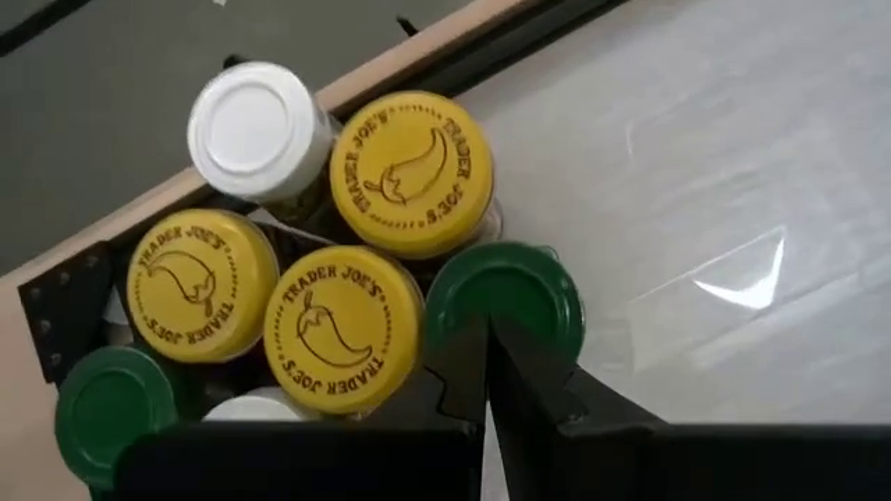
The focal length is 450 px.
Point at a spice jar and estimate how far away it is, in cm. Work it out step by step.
Position in the image: (350, 280)
Opposite edges: (263, 330), (421, 330)
Span in the image = 421 − 263 = 158 px
True span ≈ 5.0 cm
Depth = focal length × true span ÷ span in the image = 450 × 5.0 ÷ 158 = 14.2 cm
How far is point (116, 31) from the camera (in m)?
1.096
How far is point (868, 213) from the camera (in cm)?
21.1
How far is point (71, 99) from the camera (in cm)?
109.3
